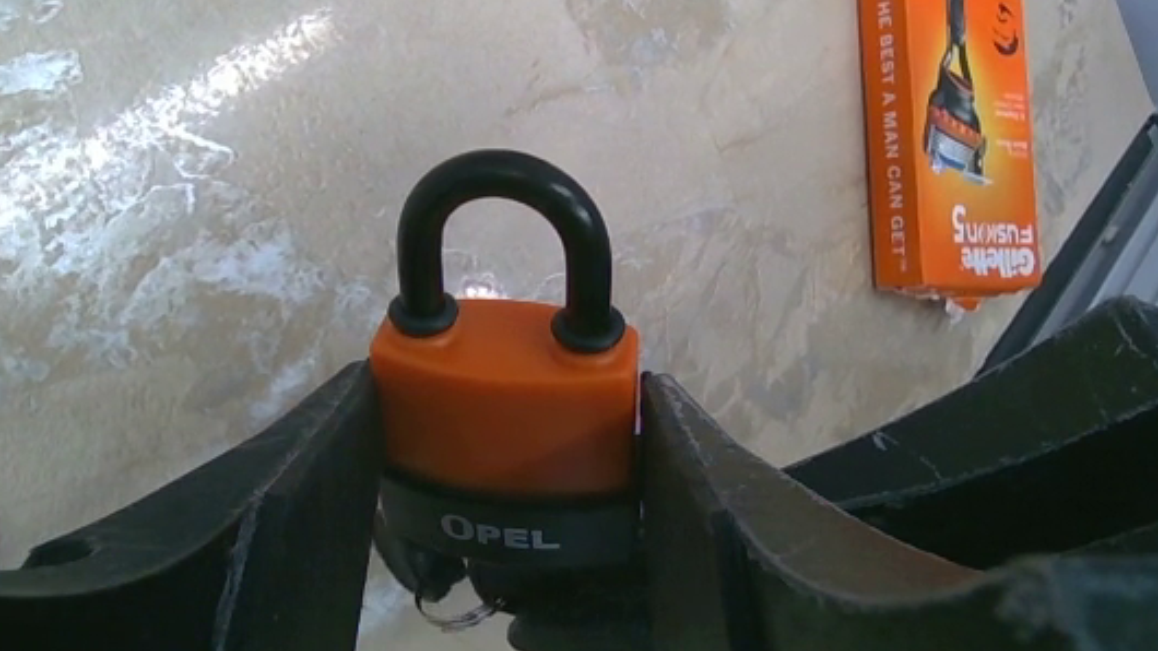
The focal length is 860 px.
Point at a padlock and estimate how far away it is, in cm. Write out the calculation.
Location: (507, 396)
Edge pixels: (370, 357), (636, 360)
Size in the image = √((636 - 370)² + (360 - 357)²) = 266 px
Real size ≈ 4.1 cm
Distance from the camera = focal length × real size / size in the image = 860 × 4.1 / 266 = 13.3 cm
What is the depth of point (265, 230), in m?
0.235
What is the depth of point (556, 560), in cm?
14.1
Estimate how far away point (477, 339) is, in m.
0.133
